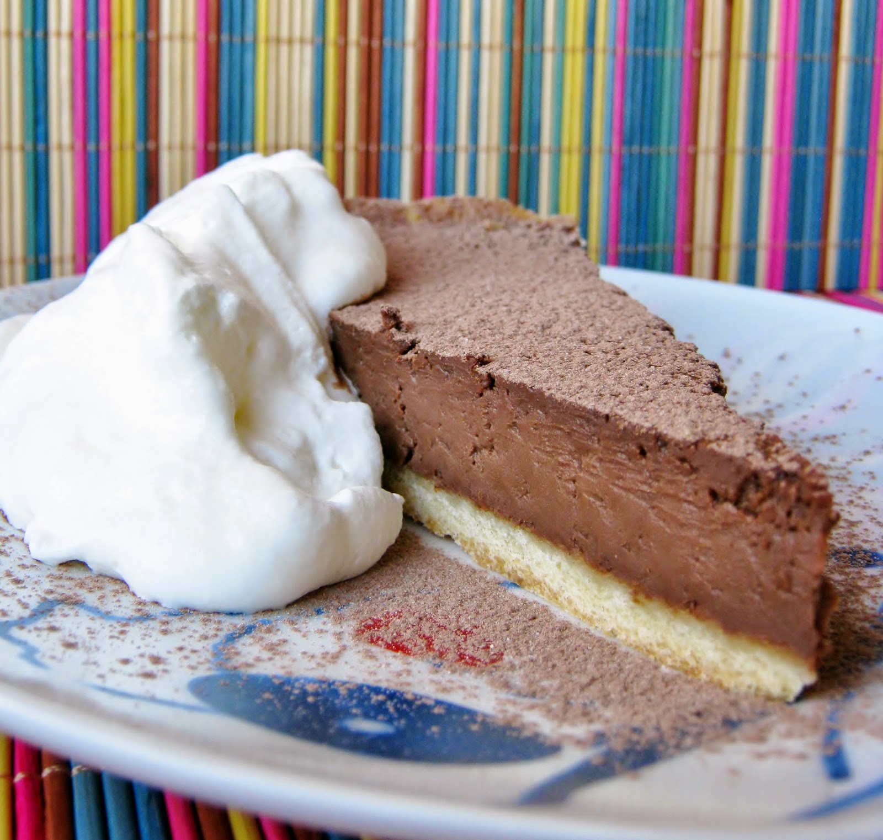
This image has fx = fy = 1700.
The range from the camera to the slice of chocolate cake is 25.2 cm.
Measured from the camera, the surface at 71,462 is 25.7 cm away.
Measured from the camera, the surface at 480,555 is 28.2 cm away.
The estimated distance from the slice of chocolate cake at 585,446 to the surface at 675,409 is 1.6 cm.
